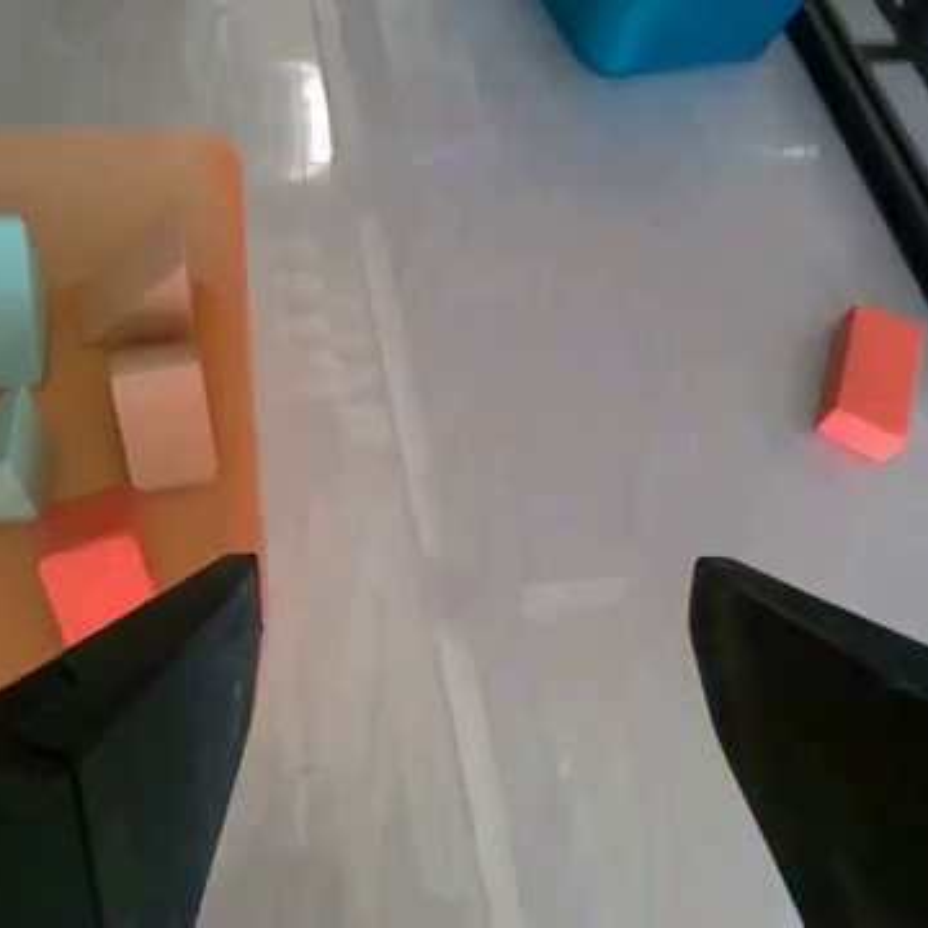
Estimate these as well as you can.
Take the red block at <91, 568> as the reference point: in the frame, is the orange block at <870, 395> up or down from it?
up
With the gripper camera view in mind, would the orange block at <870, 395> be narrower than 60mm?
yes
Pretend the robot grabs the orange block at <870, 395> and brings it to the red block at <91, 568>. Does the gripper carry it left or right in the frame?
left
